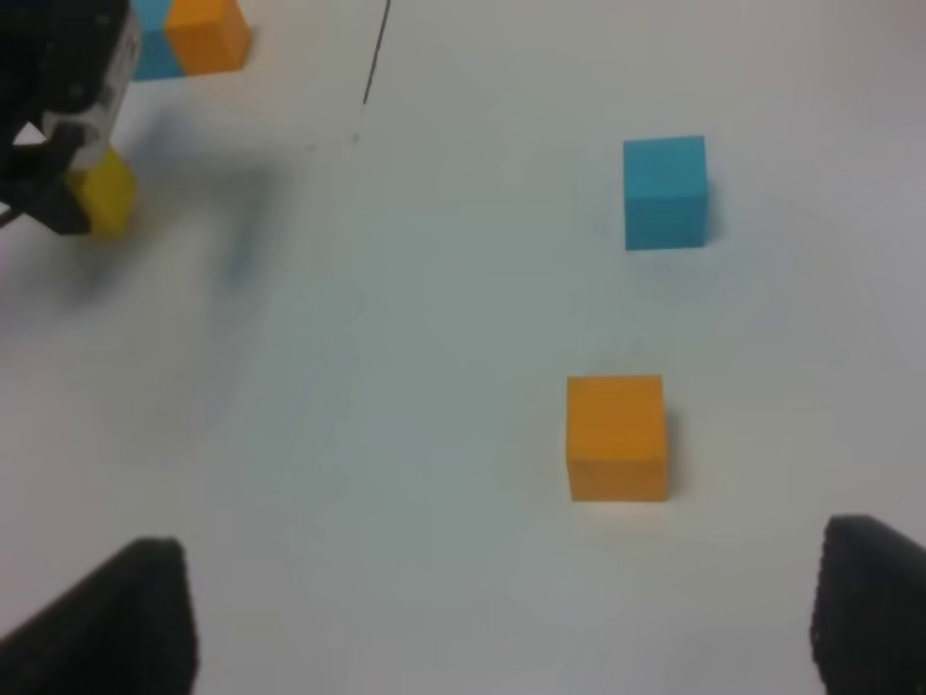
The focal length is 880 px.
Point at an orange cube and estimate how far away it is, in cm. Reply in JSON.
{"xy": [615, 420], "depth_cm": 35.8}
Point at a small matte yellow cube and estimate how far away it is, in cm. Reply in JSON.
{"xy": [104, 188], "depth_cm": 48.4}
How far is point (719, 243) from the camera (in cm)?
45.7
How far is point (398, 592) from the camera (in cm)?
36.2
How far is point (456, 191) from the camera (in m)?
0.50
